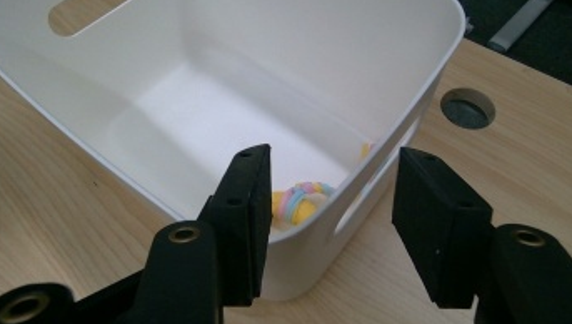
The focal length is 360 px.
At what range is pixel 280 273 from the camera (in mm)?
168

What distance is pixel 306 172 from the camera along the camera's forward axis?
0.304 m

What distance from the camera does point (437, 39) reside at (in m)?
0.204

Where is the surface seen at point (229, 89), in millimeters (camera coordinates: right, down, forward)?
(-54, -70, 354)

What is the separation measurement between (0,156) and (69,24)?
180 millimetres

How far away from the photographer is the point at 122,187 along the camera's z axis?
314 mm

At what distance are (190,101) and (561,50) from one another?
4.412 feet

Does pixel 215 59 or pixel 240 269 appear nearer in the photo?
pixel 240 269

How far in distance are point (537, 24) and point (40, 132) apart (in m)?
1.505

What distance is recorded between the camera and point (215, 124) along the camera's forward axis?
13.22 inches

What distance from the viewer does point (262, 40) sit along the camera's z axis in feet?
1.102

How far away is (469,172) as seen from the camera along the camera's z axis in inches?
11.58

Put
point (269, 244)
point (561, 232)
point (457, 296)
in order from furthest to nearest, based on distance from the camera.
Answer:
1. point (561, 232)
2. point (269, 244)
3. point (457, 296)

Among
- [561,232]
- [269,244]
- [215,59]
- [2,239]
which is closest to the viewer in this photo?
[269,244]

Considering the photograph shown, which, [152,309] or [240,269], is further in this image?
[240,269]

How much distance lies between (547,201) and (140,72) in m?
0.368

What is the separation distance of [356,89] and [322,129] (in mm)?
48

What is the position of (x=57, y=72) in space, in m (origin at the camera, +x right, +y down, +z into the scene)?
(-0.176, -0.069, 0.287)

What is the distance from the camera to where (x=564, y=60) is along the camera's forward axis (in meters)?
1.147

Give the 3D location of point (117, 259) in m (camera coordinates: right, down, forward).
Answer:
(-0.128, 0.074, 0.282)

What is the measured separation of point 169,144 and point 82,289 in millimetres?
131

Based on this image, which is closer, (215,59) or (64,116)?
(64,116)

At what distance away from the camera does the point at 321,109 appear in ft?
1.078
